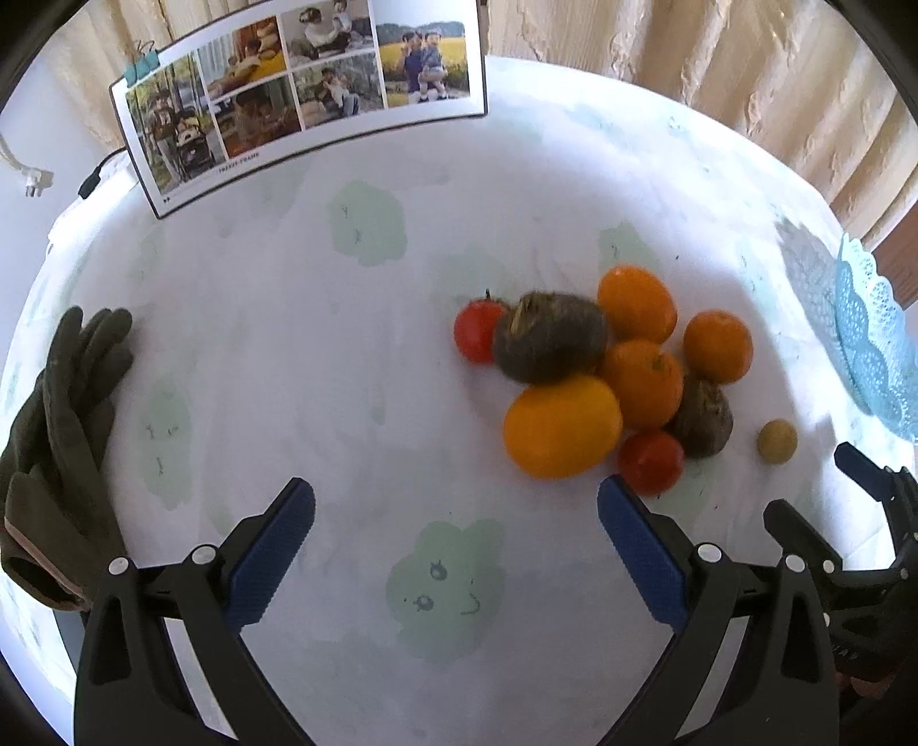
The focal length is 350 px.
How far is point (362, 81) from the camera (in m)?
0.185
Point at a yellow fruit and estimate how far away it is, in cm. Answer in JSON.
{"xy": [562, 428], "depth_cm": 11.0}
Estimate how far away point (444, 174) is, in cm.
20.0
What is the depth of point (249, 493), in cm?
13.0
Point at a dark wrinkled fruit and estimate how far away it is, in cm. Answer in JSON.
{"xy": [552, 338], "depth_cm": 10.8}
